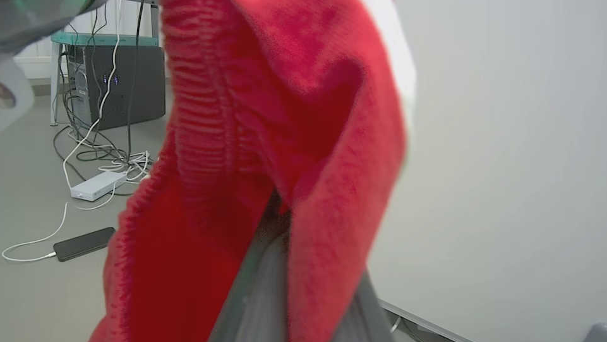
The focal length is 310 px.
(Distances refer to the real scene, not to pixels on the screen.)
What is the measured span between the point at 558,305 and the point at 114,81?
6.542ft

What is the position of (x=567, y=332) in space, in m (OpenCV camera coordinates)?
(0.492, 0.301, 0.562)

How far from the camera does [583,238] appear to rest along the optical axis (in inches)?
19.98

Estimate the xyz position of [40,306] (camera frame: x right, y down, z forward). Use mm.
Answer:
(-602, 310, 697)

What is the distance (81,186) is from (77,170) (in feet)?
0.71

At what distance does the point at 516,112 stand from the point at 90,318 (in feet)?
3.11

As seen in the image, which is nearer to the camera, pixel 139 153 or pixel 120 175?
pixel 120 175

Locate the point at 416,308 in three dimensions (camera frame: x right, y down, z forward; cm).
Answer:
(25.4, 31.1, 70.5)

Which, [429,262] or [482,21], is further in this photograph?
[429,262]

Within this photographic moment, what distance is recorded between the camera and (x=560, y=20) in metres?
0.44

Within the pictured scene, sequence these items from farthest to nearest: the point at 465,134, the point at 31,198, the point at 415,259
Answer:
the point at 31,198
the point at 415,259
the point at 465,134

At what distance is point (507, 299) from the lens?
600mm

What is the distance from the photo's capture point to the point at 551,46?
45.5cm

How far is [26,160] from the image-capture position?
1.31 m

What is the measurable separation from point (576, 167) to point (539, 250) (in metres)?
0.16

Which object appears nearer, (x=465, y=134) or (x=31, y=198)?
(x=465, y=134)

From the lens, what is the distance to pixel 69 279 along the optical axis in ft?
2.55

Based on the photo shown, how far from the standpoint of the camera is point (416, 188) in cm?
62.4

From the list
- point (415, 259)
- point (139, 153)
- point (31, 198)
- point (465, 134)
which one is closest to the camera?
point (465, 134)

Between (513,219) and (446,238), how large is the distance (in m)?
0.13

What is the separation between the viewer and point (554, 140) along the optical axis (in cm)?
48.9

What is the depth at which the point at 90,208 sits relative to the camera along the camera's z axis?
1.06m

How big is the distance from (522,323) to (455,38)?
0.56 meters
